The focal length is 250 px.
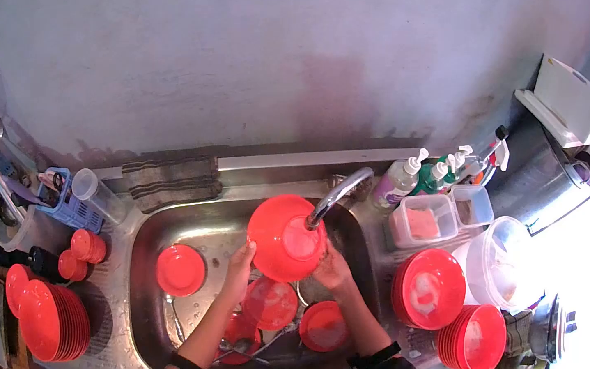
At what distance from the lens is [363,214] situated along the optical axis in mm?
599

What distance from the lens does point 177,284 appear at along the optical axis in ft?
1.937

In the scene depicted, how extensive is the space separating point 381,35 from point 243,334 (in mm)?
734

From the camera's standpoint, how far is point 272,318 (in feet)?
1.895

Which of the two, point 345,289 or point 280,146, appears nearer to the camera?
point 345,289

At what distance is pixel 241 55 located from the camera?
38.8 centimetres

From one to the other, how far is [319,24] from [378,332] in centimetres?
54.0

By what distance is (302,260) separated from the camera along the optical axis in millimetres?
458

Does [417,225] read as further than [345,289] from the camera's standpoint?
Yes

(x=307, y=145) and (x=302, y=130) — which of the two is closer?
(x=302, y=130)

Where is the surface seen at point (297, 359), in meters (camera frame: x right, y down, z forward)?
(0.012, 0.439, 0.524)

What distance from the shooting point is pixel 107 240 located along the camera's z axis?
0.474 metres

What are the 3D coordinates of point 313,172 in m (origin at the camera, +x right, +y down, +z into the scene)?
(0.040, -0.026, 0.549)

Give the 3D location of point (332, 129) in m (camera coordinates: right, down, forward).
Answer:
(0.096, -0.139, 0.627)

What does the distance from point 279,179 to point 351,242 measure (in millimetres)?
286

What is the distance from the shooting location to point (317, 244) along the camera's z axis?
45.9cm

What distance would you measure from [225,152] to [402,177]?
43.2 cm

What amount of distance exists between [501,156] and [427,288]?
37.3 cm

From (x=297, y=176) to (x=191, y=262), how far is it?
366mm

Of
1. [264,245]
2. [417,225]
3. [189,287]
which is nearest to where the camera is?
[264,245]

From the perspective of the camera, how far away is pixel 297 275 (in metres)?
0.470

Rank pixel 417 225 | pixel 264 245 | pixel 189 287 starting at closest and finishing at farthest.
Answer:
1. pixel 264 245
2. pixel 417 225
3. pixel 189 287

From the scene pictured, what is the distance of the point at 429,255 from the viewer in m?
0.442
